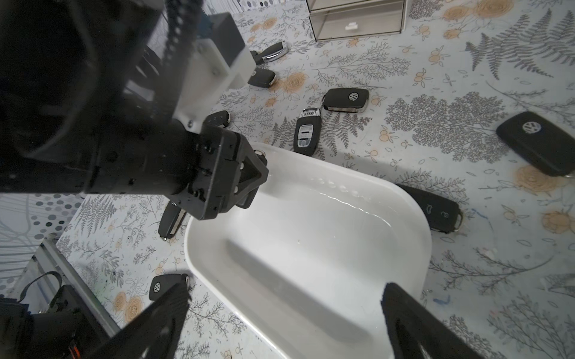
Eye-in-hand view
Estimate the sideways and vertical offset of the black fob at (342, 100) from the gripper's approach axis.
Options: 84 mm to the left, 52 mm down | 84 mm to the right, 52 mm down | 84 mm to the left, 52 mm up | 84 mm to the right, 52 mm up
84 mm to the right, 52 mm up
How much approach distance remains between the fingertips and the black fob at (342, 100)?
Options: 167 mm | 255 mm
255 mm
